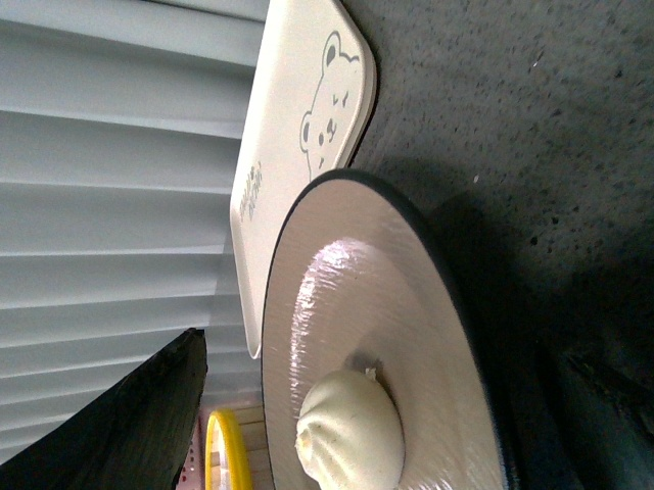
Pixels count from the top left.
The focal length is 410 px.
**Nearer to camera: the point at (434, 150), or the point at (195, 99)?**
The point at (434, 150).

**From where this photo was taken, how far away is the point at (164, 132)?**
60.3 cm.

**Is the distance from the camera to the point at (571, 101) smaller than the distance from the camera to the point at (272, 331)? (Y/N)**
Y.

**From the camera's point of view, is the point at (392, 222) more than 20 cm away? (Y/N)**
N.

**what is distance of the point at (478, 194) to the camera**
16.4 cm.

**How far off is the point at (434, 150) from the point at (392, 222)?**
6.9 cm.

